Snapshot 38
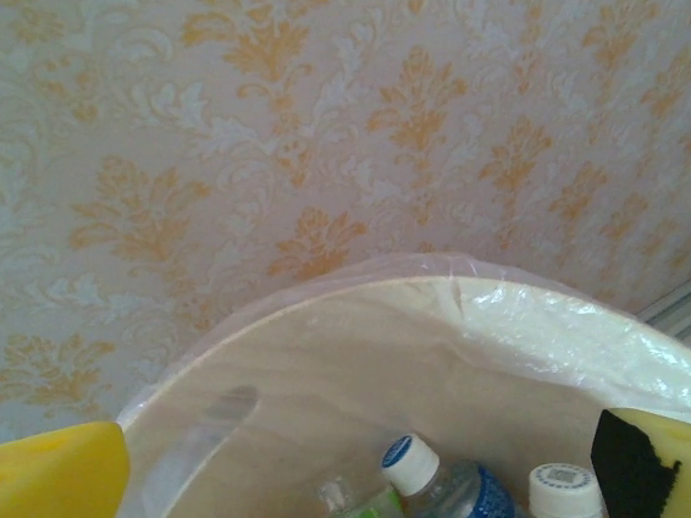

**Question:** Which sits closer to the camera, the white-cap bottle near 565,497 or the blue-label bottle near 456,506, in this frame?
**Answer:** The white-cap bottle is nearer the lens.

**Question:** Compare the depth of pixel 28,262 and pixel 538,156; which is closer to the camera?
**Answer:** It's pixel 28,262.

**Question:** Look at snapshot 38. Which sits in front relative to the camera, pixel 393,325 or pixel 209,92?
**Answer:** Should be pixel 209,92.

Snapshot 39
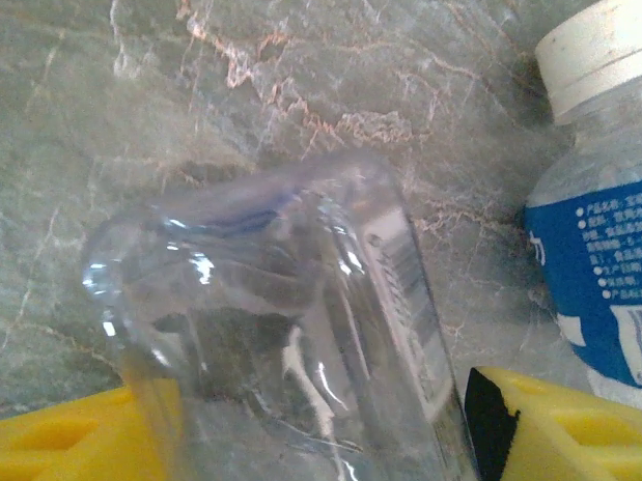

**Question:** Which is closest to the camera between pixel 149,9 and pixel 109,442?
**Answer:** It's pixel 109,442.

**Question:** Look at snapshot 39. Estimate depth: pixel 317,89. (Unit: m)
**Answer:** It's 0.106 metres away.

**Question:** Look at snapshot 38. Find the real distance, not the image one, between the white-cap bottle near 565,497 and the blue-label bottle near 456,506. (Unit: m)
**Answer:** Roughly 0.083 metres in a straight line.

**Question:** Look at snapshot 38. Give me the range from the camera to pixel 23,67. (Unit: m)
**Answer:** Roughly 0.155 metres from the viewpoint.

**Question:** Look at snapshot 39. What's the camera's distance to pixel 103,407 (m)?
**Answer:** Somewhere near 0.075 metres.

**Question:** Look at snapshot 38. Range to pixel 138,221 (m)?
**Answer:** Somewhere near 0.205 metres.

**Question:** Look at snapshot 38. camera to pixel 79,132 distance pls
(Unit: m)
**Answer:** Somewhere near 0.174 metres.

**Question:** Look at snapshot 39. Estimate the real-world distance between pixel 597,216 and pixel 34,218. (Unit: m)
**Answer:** They're about 0.126 metres apart.

